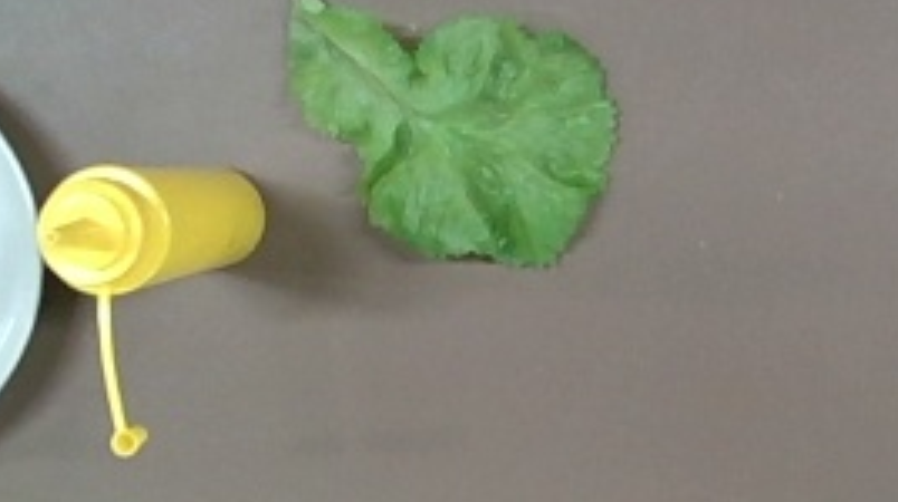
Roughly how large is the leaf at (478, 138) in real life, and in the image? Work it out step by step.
Actual size ~ 14.3 cm
Opposite edges: (304, 112), (609, 159)
Apparent size = sqrt((609 - 304)**2 + (159 - 112)**2) = 309 px
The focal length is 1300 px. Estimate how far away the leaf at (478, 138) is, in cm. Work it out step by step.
Depth = focal length * actual size / apparent size = 1300 * 14.3 / 309 = 60.2 cm
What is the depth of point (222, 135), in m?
0.610
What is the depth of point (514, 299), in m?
0.611
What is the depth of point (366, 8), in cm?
60.9
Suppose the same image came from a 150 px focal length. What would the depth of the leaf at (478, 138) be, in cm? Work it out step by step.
Depth = focal length * actual size / apparent size = 150 * 14.3 / 309 = 6.9 cm
